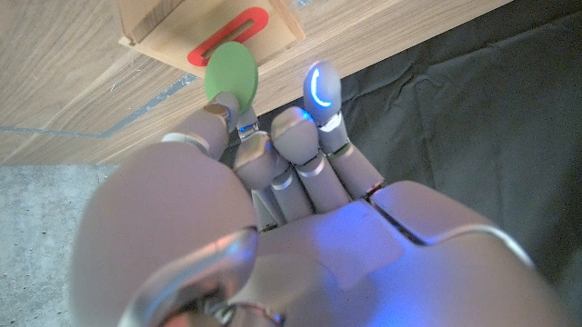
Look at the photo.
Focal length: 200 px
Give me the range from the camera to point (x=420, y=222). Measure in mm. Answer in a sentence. The camera is separated from point (x=420, y=222) by 64 millimetres.
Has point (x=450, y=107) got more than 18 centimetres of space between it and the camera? yep
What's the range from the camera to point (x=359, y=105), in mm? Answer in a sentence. The estimated depth of point (x=359, y=105) from the camera is 462 millimetres.
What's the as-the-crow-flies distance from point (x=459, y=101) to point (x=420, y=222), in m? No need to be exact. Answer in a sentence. The real-world distance between point (x=459, y=101) and point (x=420, y=222) is approximately 0.46 metres.
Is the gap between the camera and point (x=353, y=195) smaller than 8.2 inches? yep
